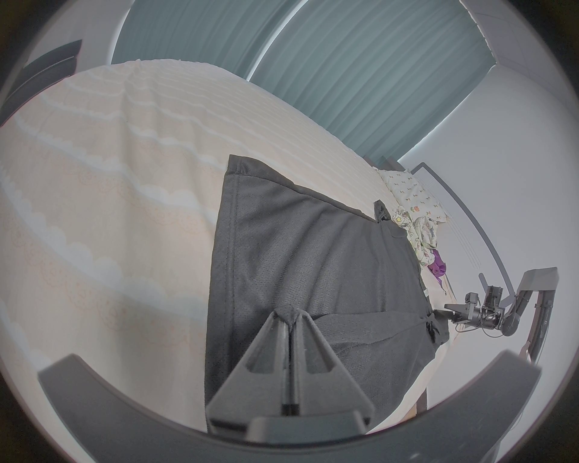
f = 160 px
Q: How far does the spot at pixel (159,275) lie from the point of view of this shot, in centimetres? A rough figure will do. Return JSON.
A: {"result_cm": 8}
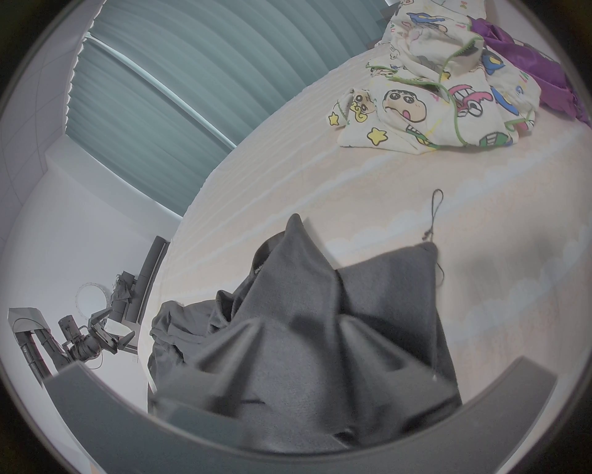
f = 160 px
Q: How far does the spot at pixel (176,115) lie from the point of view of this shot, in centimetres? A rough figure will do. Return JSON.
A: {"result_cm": 104}
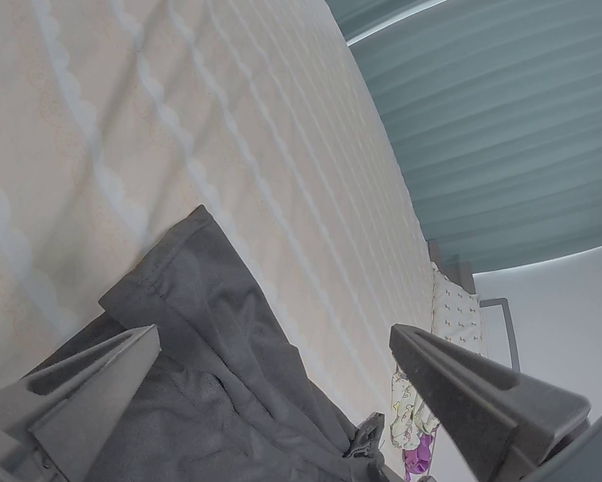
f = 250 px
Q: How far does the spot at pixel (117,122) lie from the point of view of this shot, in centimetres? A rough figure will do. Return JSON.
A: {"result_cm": 15}
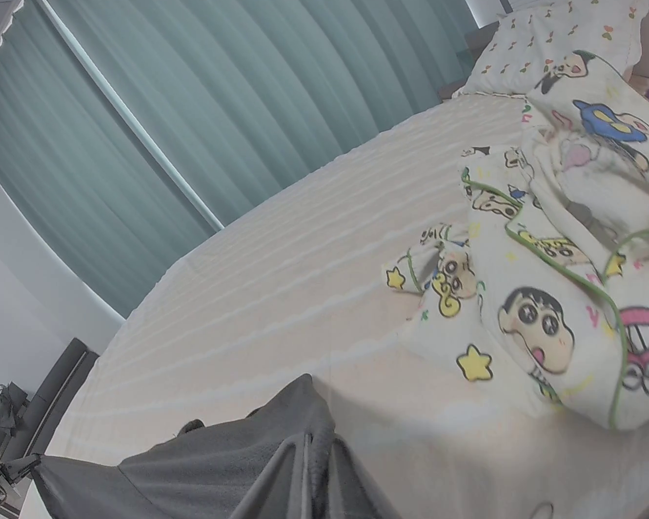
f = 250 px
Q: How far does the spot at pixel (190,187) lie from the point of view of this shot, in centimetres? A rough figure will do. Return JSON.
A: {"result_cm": 141}
